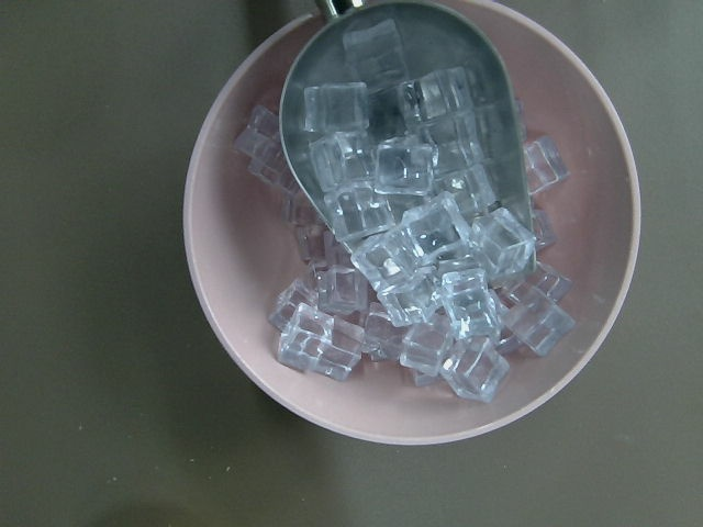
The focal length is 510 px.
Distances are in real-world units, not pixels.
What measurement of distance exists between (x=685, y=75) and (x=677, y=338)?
0.546 ft

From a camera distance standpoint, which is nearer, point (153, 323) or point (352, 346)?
point (352, 346)

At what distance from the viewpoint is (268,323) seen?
0.889 feet

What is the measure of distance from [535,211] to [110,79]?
10.56 inches

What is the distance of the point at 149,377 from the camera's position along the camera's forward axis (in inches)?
12.82

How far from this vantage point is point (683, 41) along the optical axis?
315 mm

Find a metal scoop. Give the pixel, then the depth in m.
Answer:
(320, 60), 0.218 m

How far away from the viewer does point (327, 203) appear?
236 millimetres

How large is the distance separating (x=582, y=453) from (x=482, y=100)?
0.785ft

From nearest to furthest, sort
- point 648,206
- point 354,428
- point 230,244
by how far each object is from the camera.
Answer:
1. point 354,428
2. point 230,244
3. point 648,206

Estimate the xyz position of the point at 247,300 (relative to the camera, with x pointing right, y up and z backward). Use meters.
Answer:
(-0.054, -0.020, -0.263)

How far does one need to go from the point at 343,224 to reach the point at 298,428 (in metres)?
0.158

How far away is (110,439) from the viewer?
32.8 cm

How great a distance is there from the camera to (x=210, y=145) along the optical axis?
8.91 inches

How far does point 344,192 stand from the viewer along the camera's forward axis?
0.235 metres

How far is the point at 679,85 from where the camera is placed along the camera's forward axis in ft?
1.038

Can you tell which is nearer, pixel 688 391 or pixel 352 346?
pixel 352 346

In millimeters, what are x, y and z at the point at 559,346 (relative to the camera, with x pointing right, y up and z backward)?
(100, -41, -246)
